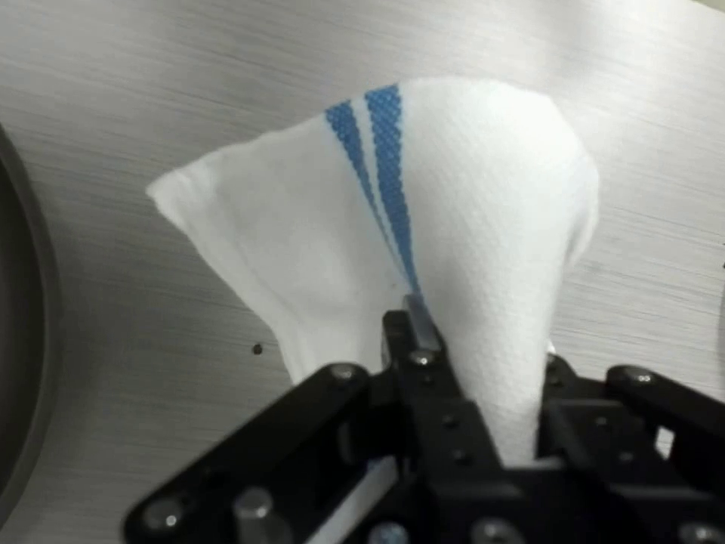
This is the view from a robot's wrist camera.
Which has the lower depth value, the towel near (488, 158) or the spot at pixel (13, 127)?
Answer: The towel near (488, 158), it seems.
How far is the spot at pixel (133, 292) from me, looking through this camera?
Answer: Close to 0.278 m.
what is distance of the spot at pixel (405, 260) to the camera
Answer: It's 0.148 m away.
What depth would a depth sensor at the camera report for the spot at pixel (448, 115)?
Answer: It's about 0.136 m away.
The spot at pixel (64, 85) — depth?
Answer: About 0.264 m from the camera.
Please tell me the depth of the spot at pixel (680, 148) as seen from the camera.
Answer: Roughly 0.355 m.
distance camera the spot at pixel (91, 332)
Answer: I'd estimate 0.275 m.
